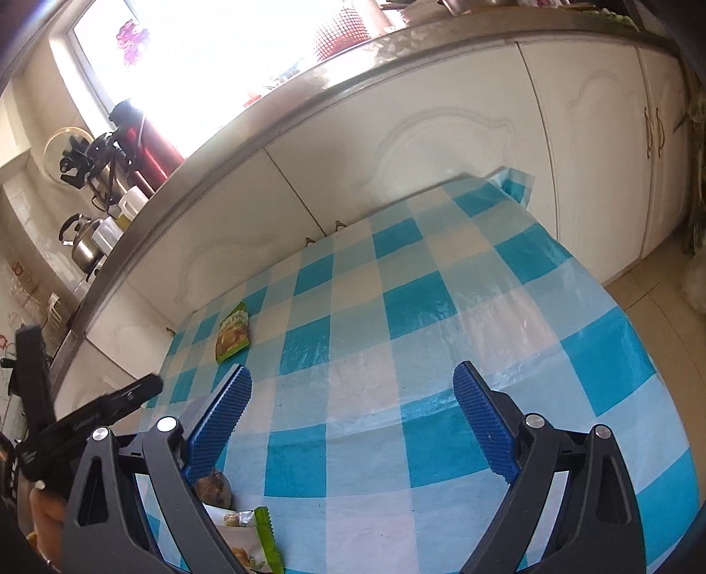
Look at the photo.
Prompt: What distance is there between the spot at pixel 459,234 and the spot at pixel 518,432, in centimeters?
Response: approximately 22.3 centimetres

Prompt: In this picture, how far from the camera is the spot at pixel 476,246, in centimeters?
Response: approximately 23.2 centimetres

Prompt: the depth at the spot at pixel 251,362, in centimeters?
Response: approximately 27.7 centimetres

Prompt: The spot at pixel 377,220 or the spot at pixel 518,432: which one is farther away from the camera?
Response: the spot at pixel 377,220

Prompt: What's the distance to the spot at pixel 459,234 from the camera position, in centimeters?
Response: approximately 25.5 centimetres

